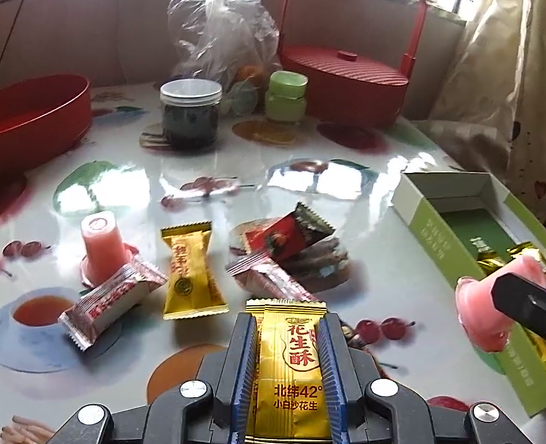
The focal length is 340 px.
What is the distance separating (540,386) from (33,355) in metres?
0.335

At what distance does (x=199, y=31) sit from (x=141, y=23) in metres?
0.173

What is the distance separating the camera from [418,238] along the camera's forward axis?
0.288 m

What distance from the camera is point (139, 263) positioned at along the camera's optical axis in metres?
0.219

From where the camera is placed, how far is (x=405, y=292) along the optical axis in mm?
242

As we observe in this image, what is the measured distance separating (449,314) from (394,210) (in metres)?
0.125

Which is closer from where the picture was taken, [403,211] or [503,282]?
[503,282]

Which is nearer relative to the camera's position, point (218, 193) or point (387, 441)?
point (387, 441)

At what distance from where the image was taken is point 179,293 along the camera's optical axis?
0.667ft

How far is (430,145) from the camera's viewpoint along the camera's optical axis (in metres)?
0.471

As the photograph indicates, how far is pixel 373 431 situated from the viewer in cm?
6.6

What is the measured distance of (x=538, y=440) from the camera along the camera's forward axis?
138 mm

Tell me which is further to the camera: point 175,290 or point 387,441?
point 175,290

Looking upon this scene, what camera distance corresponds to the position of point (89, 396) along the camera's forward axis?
0.153 meters

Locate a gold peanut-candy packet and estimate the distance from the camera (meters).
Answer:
[290, 353], 0.110 meters

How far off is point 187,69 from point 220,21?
0.253 feet

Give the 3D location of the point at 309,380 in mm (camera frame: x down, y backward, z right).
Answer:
(52, -101, 12)

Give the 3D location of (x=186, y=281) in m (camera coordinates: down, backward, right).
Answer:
(0.037, -0.207, -0.055)
